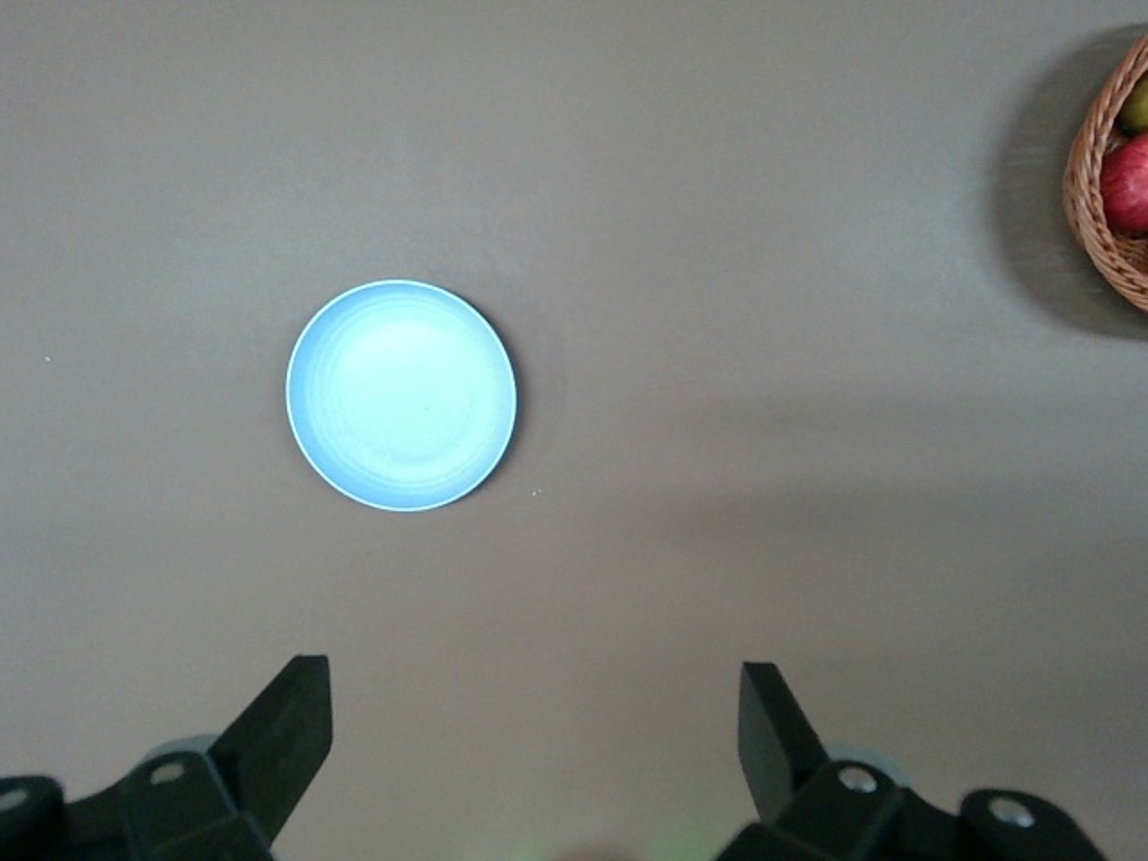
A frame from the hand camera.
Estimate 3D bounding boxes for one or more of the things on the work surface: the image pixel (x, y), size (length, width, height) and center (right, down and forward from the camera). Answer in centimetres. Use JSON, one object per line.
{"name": "light blue plate", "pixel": [402, 395], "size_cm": [19.4, 19.4, 1.9], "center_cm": [-15.0, -2.9, 61.3]}

